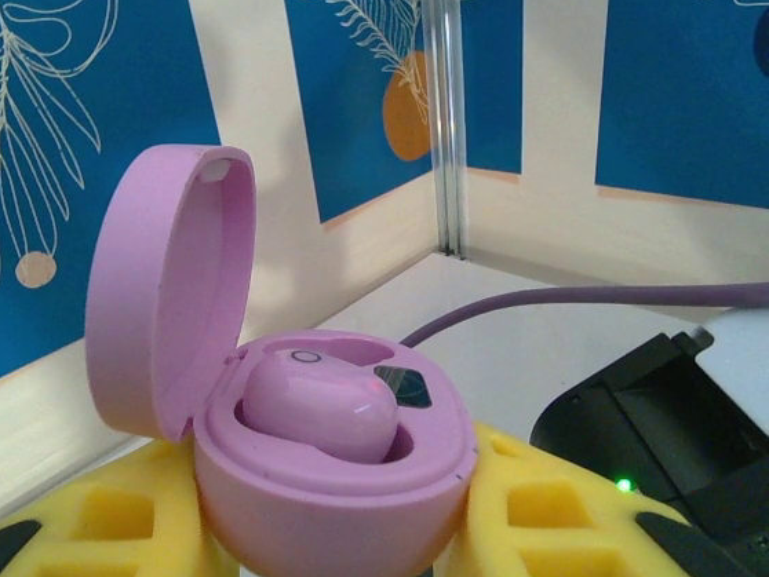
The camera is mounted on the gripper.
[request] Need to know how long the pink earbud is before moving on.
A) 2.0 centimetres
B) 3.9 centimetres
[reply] A
